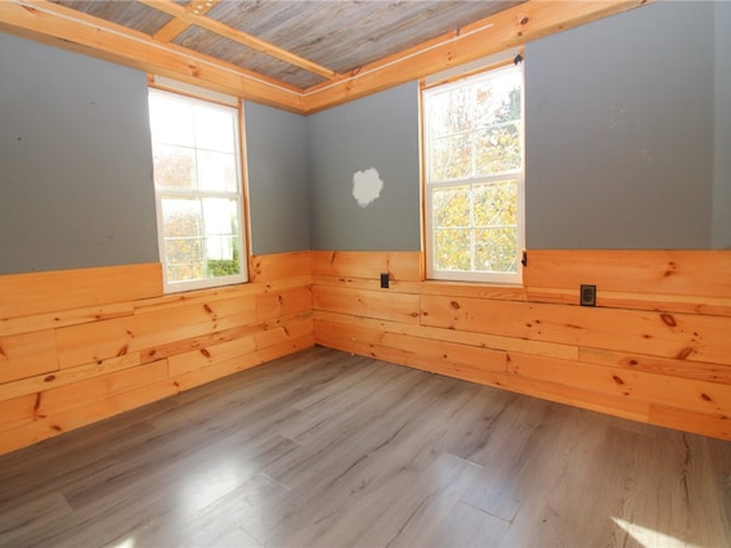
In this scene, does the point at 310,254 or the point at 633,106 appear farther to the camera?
the point at 310,254

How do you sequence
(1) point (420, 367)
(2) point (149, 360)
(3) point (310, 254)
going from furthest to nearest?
(3) point (310, 254) > (1) point (420, 367) > (2) point (149, 360)

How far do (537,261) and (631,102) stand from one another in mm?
981

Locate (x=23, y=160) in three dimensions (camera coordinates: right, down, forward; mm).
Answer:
(-1861, -620, 2045)

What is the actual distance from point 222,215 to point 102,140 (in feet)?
3.07

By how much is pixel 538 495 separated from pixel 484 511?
265mm

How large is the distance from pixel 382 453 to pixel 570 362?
4.28 feet

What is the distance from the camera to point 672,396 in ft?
6.93

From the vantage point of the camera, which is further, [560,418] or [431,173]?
[431,173]

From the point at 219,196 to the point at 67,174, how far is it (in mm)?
998

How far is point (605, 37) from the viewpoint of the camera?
84.9 inches

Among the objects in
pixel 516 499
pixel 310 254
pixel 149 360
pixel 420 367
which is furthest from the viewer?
pixel 310 254

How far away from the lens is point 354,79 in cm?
315

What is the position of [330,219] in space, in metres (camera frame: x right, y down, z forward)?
(-0.33, -0.51, 3.57)

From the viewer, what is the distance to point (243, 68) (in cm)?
301

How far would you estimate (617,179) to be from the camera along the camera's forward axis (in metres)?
2.17

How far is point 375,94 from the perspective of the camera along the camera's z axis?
3.13 m

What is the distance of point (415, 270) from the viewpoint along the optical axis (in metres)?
3.05

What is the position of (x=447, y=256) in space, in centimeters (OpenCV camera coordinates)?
(62, -13, 298)

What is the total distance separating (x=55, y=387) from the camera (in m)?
2.17

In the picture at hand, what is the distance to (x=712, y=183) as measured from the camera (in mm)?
1947

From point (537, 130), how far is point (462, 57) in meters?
0.72

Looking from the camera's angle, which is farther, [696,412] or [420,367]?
[420,367]
